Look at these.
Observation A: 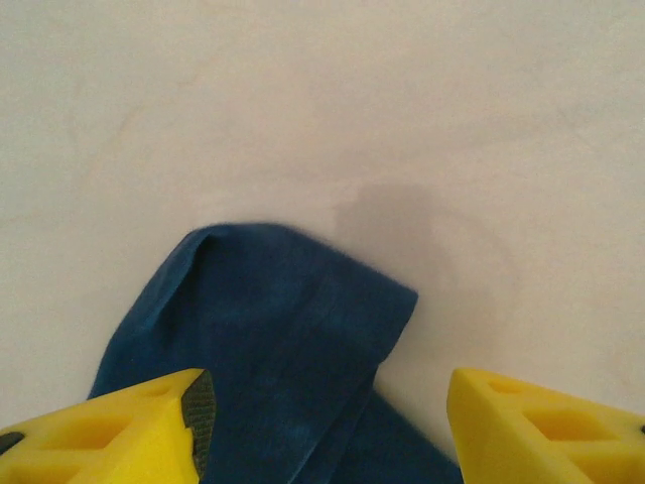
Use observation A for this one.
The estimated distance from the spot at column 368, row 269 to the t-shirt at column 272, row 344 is three centimetres.
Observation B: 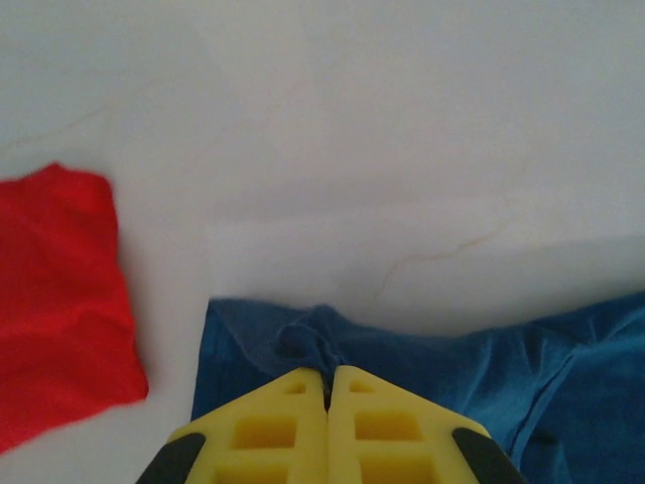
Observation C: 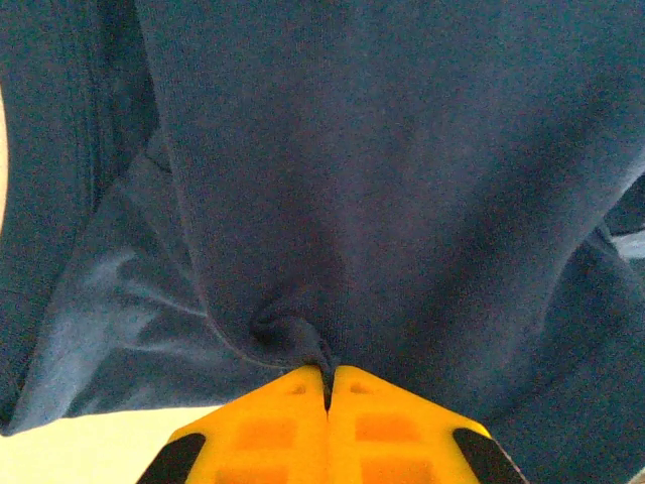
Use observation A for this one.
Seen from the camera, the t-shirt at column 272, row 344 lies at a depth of eleven centimetres.
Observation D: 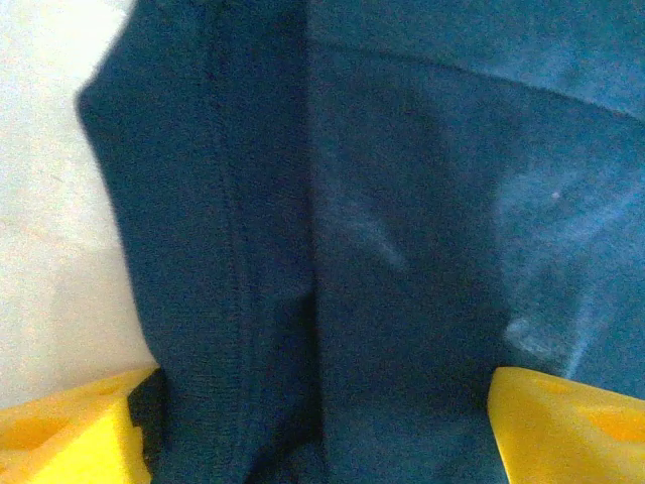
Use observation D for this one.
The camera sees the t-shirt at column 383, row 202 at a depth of eight centimetres.
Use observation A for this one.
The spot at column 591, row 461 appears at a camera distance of six centimetres.
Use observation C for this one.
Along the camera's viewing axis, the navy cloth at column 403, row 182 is thirteen centimetres out.
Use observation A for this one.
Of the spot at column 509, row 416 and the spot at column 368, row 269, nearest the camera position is the spot at column 509, row 416.
